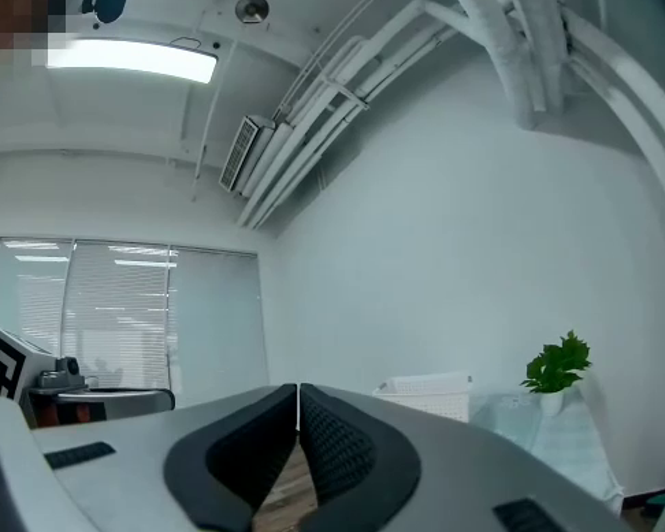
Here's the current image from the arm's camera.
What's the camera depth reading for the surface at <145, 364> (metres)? 1.36
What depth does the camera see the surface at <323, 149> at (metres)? 1.71
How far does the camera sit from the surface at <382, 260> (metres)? 1.50
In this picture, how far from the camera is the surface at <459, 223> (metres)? 1.12
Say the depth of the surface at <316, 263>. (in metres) 2.08
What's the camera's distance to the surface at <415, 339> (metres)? 1.25
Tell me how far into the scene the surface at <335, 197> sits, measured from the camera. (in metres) 1.94
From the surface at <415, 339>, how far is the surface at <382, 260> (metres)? 0.59
